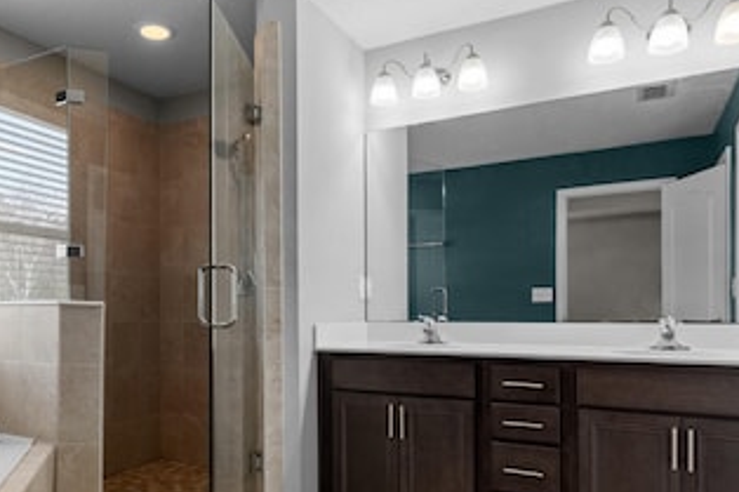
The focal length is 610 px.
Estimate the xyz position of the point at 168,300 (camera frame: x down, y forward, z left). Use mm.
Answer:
(353, 3732, 1302)

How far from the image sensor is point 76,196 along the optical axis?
2710 mm

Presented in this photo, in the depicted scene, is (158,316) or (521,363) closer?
(521,363)

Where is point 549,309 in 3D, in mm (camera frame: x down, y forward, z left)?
(306, 2867, -791)

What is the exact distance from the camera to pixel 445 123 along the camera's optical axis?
3130 millimetres

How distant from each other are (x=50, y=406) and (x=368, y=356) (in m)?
1.30

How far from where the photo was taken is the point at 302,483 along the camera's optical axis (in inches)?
98.2

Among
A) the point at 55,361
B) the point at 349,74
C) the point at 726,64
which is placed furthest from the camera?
the point at 349,74

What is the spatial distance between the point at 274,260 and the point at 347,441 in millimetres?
853

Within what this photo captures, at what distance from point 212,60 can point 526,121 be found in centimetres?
148

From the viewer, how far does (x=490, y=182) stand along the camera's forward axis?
3.03m

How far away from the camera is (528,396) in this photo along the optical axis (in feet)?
7.63

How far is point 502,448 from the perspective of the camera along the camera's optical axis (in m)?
2.34

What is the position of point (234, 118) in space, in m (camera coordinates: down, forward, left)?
(-0.49, 2.42, 0.55)

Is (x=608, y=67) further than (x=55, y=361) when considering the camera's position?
Yes

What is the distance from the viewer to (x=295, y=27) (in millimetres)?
2708

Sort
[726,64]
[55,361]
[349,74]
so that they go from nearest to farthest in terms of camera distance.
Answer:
[55,361], [726,64], [349,74]

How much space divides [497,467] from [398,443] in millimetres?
404

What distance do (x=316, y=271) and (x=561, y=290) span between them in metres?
1.10

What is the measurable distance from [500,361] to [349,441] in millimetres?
739

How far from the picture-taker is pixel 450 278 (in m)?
3.05

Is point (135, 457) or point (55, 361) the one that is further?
point (135, 457)

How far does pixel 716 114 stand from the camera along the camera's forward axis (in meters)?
2.71
